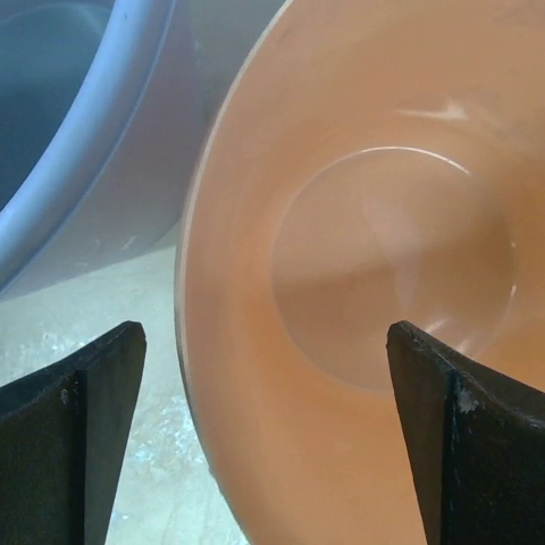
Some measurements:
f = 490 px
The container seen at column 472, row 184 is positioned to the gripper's right.
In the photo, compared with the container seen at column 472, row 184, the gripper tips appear lower.
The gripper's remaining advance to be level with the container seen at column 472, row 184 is 202 mm.
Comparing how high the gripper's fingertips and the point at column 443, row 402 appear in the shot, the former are higher.
